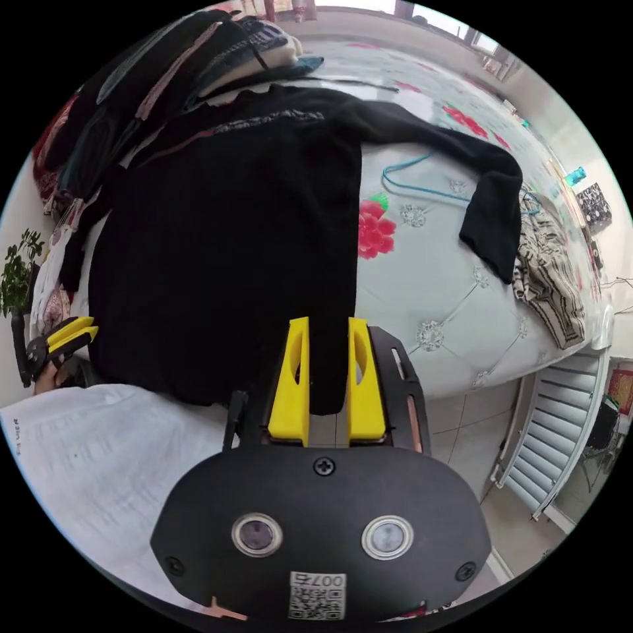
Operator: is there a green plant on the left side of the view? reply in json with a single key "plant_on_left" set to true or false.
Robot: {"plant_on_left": true}
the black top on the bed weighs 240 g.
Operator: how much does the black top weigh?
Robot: the black top weighs 240 g.
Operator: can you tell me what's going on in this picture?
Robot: a gripper with yellow fingers is over a black long-sleeved top laid out on a bed with a floral cover, with a blue hanger and a pile of other clothes nearby.
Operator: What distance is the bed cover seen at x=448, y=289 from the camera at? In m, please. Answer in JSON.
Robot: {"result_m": 0.19}
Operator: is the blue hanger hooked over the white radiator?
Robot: no, it's on the bed
